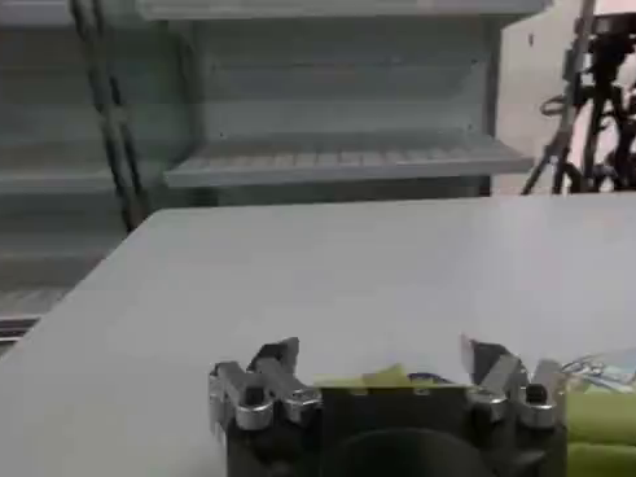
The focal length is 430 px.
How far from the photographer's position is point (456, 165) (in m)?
1.032

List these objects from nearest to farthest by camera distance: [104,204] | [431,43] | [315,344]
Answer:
1. [315,344]
2. [431,43]
3. [104,204]

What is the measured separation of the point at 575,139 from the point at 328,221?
1062mm

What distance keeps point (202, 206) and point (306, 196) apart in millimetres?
334

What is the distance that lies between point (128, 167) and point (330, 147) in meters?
0.519

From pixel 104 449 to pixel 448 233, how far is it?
0.389 metres

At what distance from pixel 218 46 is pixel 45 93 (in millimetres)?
527

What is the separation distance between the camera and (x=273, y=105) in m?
1.331

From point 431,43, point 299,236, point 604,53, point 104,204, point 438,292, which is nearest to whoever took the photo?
point 438,292

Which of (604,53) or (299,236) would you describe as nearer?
(299,236)

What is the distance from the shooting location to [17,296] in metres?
1.277

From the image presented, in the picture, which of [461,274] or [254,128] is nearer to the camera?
[461,274]

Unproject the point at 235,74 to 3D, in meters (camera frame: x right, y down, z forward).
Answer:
(-0.242, -0.486, 1.299)

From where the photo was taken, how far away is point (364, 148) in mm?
1176

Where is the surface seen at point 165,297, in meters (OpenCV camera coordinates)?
(-0.139, 0.054, 0.404)

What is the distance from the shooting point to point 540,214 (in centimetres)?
53.2

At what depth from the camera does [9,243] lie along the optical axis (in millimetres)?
1483

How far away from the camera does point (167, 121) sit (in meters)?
1.124

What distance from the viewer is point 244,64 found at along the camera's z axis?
1287mm

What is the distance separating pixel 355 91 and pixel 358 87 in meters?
0.014

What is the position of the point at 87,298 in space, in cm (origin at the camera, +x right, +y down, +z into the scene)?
(-20.9, 5.5, 40.8)

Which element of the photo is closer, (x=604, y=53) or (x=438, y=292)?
(x=438, y=292)

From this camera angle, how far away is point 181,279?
43.5cm
